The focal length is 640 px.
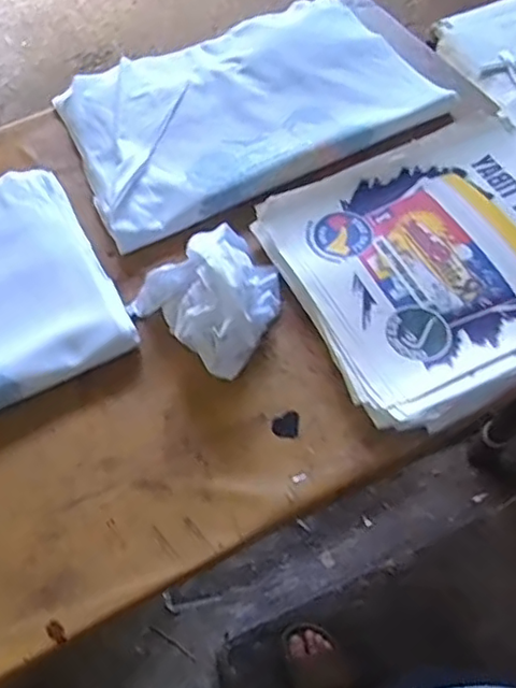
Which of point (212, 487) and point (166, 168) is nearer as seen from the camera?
point (212, 487)

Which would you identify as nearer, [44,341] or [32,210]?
[44,341]

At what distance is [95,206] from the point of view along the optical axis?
90.9 centimetres

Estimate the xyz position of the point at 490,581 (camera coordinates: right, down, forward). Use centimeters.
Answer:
(44.1, 44.7, 130.4)

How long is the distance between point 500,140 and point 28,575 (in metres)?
0.827

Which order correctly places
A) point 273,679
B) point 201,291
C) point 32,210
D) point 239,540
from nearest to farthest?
point 239,540 → point 201,291 → point 32,210 → point 273,679

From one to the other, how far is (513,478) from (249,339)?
86.0 cm

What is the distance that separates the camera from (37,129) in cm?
99.9

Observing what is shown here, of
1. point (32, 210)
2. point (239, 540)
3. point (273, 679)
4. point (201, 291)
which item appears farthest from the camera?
point (273, 679)

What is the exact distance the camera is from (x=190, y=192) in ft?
2.918

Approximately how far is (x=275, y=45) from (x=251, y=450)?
68.6 cm

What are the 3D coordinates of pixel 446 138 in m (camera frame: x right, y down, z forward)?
(0.268, -0.297, 0.923)

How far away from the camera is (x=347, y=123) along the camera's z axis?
942 millimetres

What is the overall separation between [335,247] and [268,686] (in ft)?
2.769

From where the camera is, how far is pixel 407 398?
72.6 centimetres

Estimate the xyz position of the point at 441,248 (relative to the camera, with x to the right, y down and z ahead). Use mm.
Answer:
(232, -124, 832)

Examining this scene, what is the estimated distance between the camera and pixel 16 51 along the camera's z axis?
7.983ft

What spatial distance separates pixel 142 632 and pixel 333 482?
0.791 m

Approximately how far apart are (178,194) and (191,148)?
93 millimetres

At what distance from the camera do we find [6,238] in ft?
2.797

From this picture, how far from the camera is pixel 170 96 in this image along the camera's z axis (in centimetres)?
98.5

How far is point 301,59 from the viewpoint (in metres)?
1.025

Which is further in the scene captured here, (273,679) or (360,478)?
(273,679)
